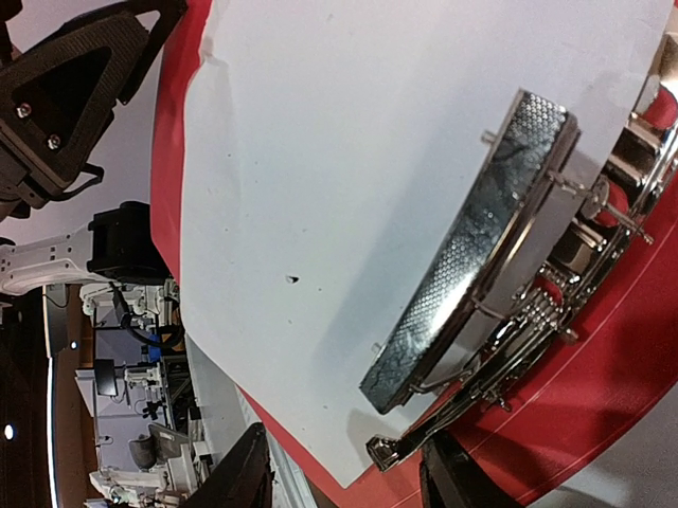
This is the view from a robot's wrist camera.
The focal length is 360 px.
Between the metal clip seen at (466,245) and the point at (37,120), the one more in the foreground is the metal clip seen at (466,245).
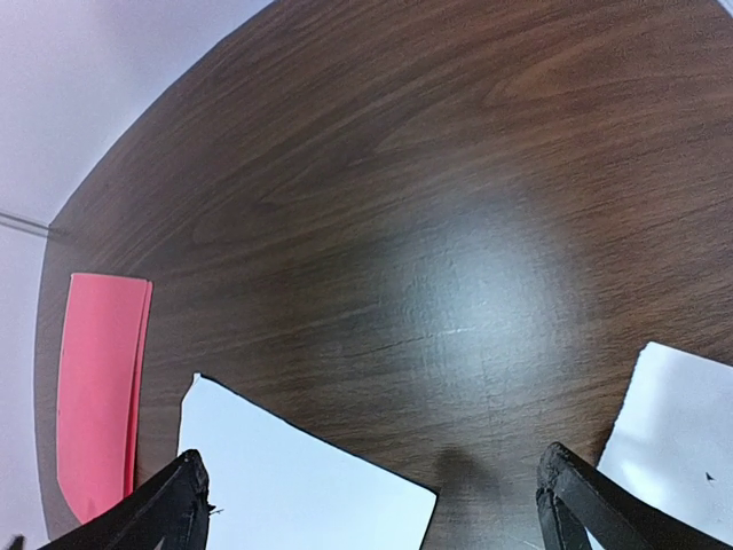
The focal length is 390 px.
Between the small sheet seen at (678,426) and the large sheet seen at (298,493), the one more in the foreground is the small sheet.
